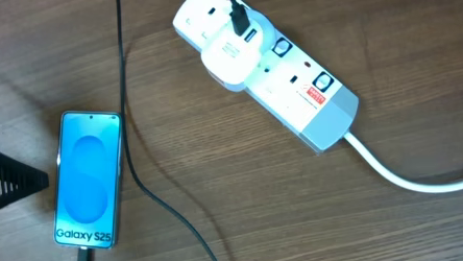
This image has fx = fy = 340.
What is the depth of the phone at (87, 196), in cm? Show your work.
True size ≈ 14.3 cm
Opposite edges: (85, 246), (91, 112)
Size in pixels = √((91 - 85)² + (246 - 112)²) = 134 px
Depth = focal length × true size / size in pixels = 340 × 14.3 / 134 = 36.3 cm
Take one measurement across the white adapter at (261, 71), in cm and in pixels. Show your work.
True size ≈ 6.6 cm
Opposite edges: (246, 90), (289, 40)
Size in pixels = √((289 - 246)² + (90 - 40)²) = 66 px
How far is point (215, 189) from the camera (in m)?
0.36
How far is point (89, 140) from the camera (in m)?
0.36
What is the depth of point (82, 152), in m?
0.36
